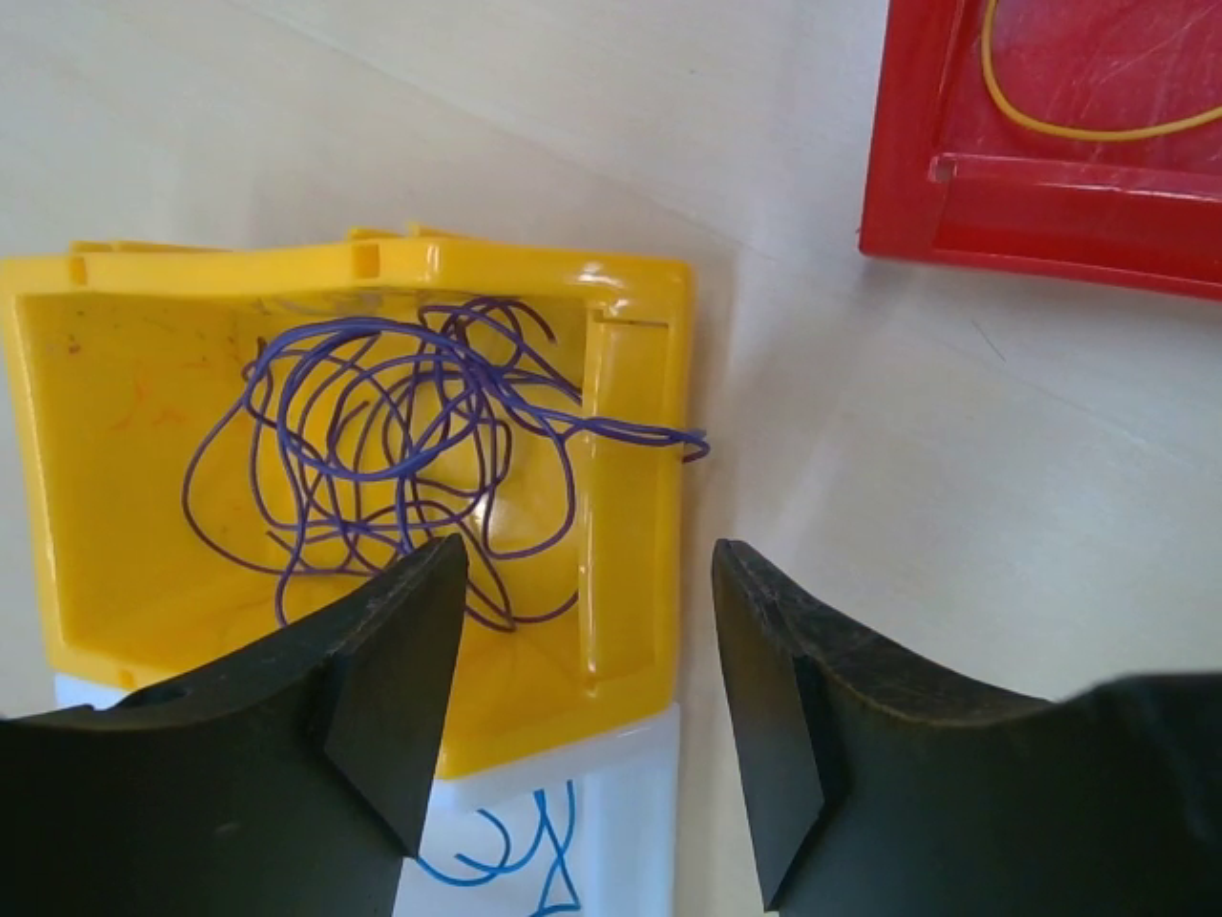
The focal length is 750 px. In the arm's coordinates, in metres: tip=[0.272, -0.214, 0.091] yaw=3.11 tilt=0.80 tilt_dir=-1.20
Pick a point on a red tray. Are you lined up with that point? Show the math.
Red tray: at (974, 190)
Spot straight below the gripper: (662, 503)
Offset right in the picture ≈ 0.068 m
Offset up in the picture ≈ 0.068 m
Picture right, in the arm's axes = (cos(yaw), sin(yaw)) = (cos(3.11), sin(3.11)) = (-1.000, 0.032)
Picture up, in the arm's axes = (-sin(yaw), cos(yaw)) = (-0.032, -1.000)
Move = offset right × picture right + offset up × picture up = 0.068 × (-1.000, 0.032) + 0.068 × (-0.032, -1.000) = (-0.070, -0.066) m
Goal = tip + move = (0.272, -0.214) + (-0.070, -0.066) = (0.202, -0.280) m
Distance to move = √((-0.070)² + (-0.066)²) = 0.096 m
Lined up (within 0.02 m)? 0.096 ≥ 0.02, so no
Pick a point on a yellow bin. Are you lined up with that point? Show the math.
Yellow bin: at (128, 335)
Spot straight below the gripper: (662, 503)
Offset right in the picture ≈ -0.161 m
Offset up in the picture ≈ 0.044 m
Picture right, in the arm's axes = (cos(yaw), sin(yaw)) = (cos(3.11), sin(3.11)) = (-1.000, 0.032)
Picture up, in the arm's axes = (-sin(yaw), cos(yaw)) = (-0.032, -1.000)
Move = offset right × picture right + offset up × picture up = -0.161 × (-1.000, 0.032) + 0.044 × (-0.032, -1.000) = (0.160, -0.049) m
Goal = tip + move = (0.272, -0.214) + (0.160, -0.049) = (0.432, -0.263) m
Distance to move = √(0.160² + (-0.049)²) = 0.167 m
Lined up (within 0.02 m)? 0.167 ≥ 0.02, so no
